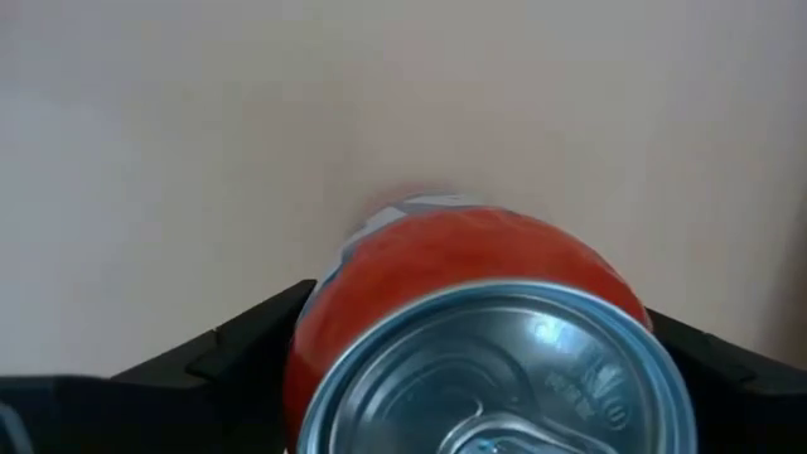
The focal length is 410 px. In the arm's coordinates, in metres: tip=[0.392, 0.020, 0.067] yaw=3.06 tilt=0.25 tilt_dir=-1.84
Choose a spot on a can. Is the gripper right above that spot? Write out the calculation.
Can: at (477, 348)
Where the gripper would land: (447, 297)
Error right in the image ≈ -0.001 m
Error up in the image ≈ 0.004 m
Image right, in the arm's axes = (cos(yaw), sin(yaw)) = (cos(3.06), sin(3.06)) = (-0.997, 0.082)
Image up, in the arm's axes = (-sin(yaw), cos(yaw)) = (-0.082, -0.997)
Move = error right × image right + error up × image up = -0.001 × (-0.997, 0.082) + 0.004 × (-0.082, -0.997) = (0.001, -0.004) m
New position = tip + move = (0.392, 0.020) + (0.001, -0.004) = (0.393, 0.016) m
Distance to move = √(0.001² + (-0.004)²) = 0.004 m
Lined up (within 0.02 m)? 0.004 < 0.02, so yes
